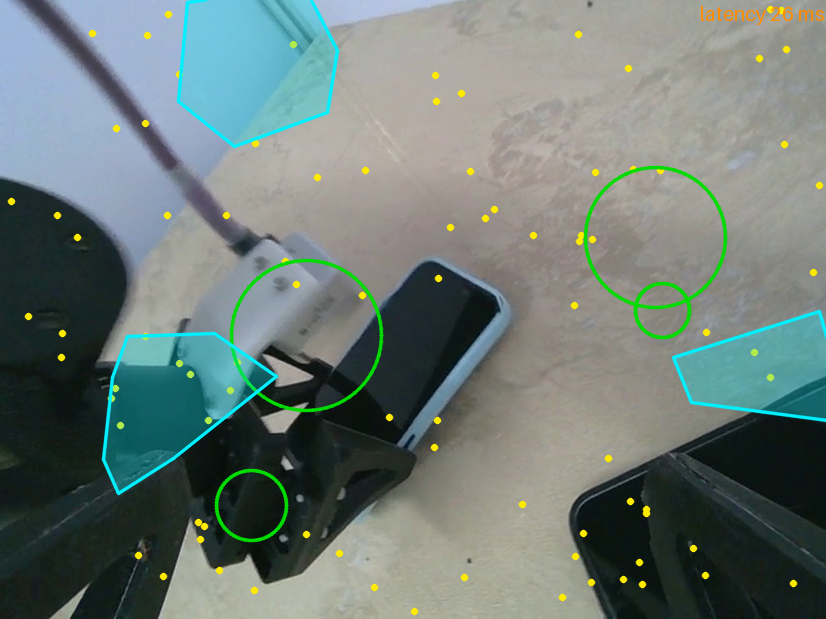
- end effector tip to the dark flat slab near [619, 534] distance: 6in
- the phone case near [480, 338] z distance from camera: 11in
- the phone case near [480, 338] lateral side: Right
